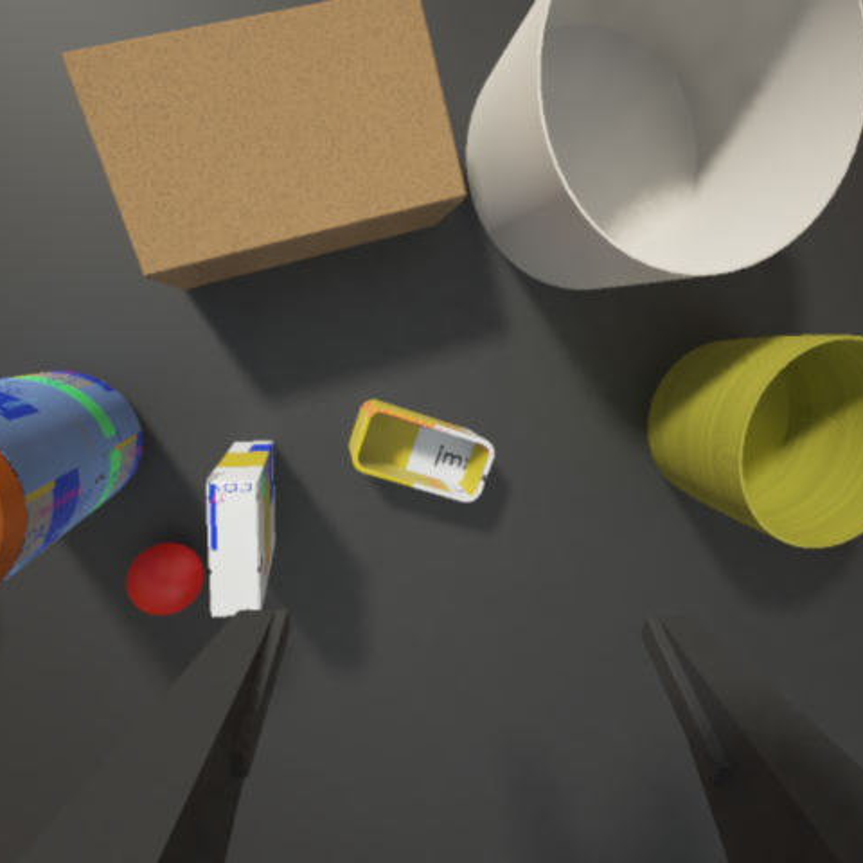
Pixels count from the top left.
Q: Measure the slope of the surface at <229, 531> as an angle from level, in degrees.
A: Around 0°.
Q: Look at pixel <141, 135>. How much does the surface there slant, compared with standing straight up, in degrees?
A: Around 90°.
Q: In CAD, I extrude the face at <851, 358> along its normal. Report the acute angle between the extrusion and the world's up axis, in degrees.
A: Around 89°.
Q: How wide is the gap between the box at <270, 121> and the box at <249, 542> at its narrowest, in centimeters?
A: Around 7.9 centimeters.
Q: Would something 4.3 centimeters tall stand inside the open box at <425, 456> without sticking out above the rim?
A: No.
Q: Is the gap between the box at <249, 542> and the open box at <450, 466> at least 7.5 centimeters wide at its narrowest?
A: No.
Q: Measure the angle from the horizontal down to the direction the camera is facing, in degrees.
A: Around 75°.
